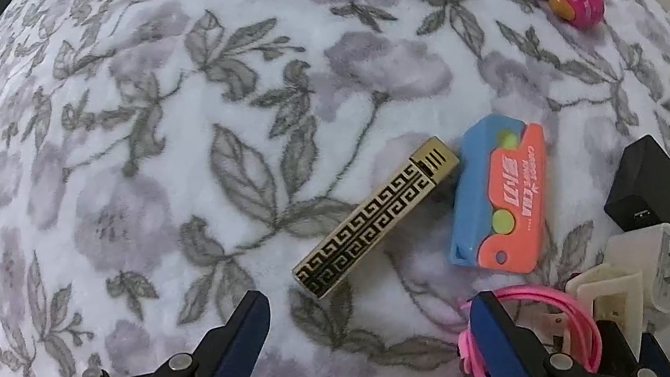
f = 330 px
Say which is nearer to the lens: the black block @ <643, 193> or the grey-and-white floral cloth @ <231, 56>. The black block sits closer.
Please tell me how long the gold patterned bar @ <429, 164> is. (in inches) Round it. Roughly 3 inches at its longest.
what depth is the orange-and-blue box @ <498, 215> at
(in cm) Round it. The depth is 13 centimeters.
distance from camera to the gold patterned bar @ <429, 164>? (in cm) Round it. It's about 13 centimeters away.
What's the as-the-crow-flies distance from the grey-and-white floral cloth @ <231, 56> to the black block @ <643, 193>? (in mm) That's roughly 237 millimeters.
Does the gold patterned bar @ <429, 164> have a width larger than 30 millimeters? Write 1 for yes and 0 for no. 0
